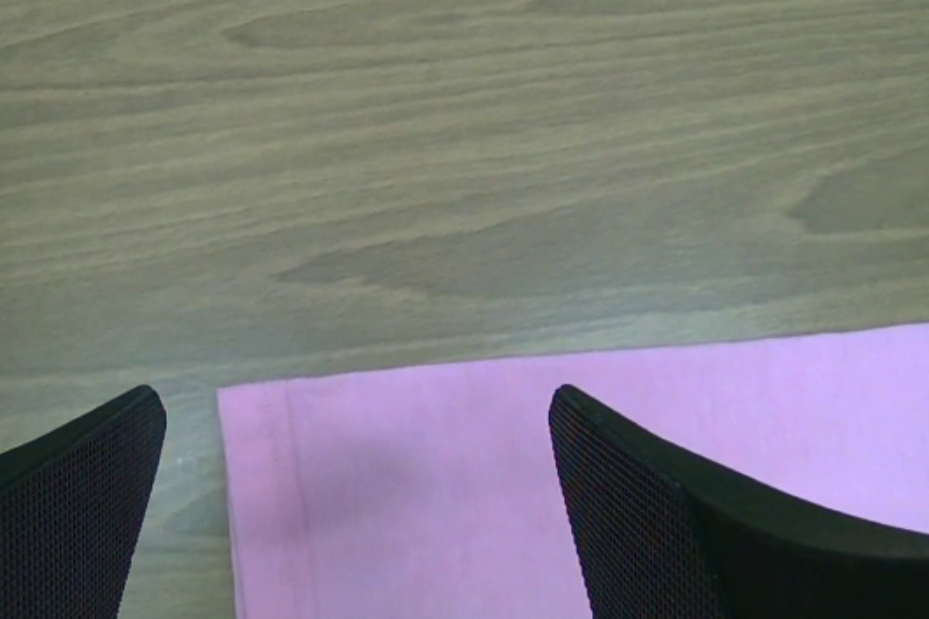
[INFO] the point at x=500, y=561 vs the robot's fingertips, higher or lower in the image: lower
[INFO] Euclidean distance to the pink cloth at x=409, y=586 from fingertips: 0.101 m
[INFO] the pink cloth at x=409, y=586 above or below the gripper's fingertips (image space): below
